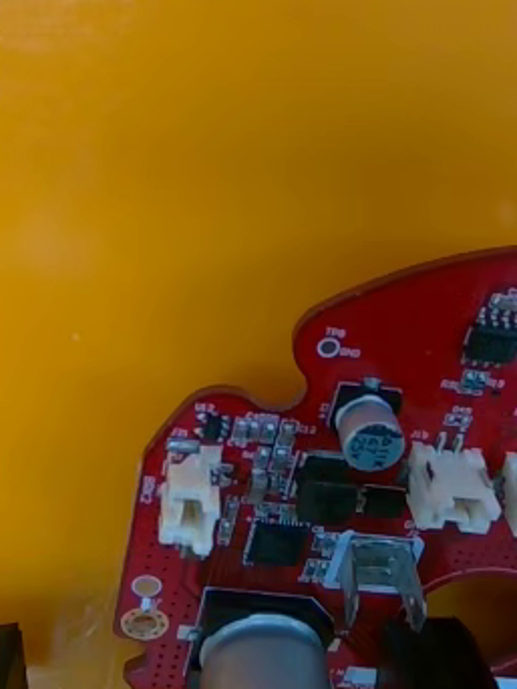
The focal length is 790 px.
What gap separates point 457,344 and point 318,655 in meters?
0.043

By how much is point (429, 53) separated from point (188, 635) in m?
0.077

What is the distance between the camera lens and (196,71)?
0.268 ft

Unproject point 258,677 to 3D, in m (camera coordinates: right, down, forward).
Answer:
(0.000, 0.038, 0.094)

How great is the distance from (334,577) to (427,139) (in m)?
0.053

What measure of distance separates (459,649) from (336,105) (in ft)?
0.213

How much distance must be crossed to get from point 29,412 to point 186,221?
3.1 centimetres

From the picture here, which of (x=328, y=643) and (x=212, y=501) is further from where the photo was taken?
(x=328, y=643)

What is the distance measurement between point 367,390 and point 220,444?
0.017 meters

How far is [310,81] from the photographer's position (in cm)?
8.4

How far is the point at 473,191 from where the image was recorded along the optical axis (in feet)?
0.300

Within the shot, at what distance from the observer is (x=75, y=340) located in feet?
0.304

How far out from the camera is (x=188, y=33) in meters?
0.080

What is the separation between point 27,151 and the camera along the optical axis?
0.272ft

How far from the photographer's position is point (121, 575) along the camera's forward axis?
10.0cm

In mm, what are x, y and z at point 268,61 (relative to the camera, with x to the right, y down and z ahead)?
(1, -30, 82)

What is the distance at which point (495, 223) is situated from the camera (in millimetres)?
93

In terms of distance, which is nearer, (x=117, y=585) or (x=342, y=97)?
(x=342, y=97)

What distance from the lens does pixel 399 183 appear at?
90 mm

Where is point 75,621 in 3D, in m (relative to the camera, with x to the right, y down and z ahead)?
(-0.025, 0.038, 0.110)

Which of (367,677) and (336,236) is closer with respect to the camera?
(336,236)
